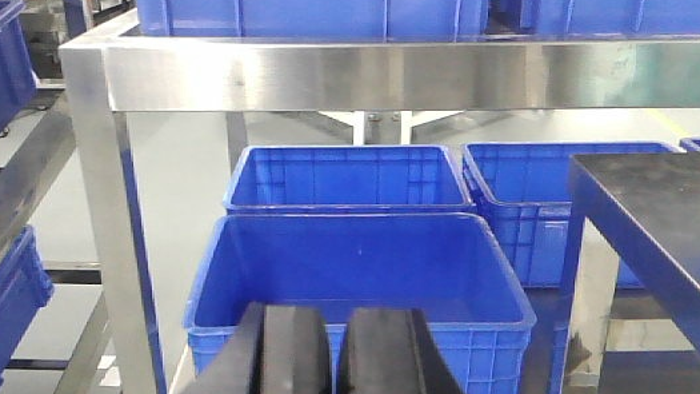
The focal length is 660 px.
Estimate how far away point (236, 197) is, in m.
1.191
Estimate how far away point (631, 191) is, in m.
0.550
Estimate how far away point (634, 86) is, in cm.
58.3
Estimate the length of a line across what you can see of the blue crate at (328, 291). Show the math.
Real span ≈ 44.1 cm
Opposite edges: (201, 265), (529, 332)
Span in pixels = √((529 − 201)² + (332 − 265)²) = 335 px
